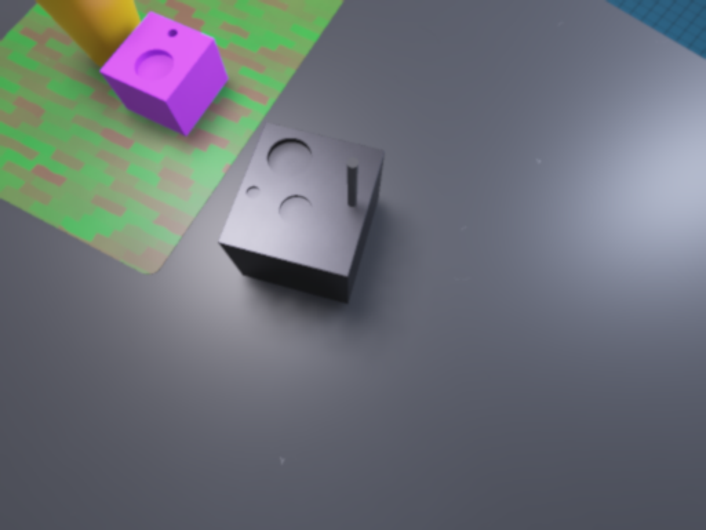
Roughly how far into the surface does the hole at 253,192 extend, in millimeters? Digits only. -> 3
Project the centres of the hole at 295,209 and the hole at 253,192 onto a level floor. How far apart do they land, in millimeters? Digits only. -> 31
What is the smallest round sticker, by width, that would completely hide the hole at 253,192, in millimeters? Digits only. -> 9
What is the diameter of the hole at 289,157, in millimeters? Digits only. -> 31
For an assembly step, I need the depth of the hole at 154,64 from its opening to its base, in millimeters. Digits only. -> 6
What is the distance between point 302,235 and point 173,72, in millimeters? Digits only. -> 188
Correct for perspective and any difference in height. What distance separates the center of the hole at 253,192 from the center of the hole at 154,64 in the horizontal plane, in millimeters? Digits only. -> 157
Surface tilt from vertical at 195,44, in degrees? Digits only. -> 90
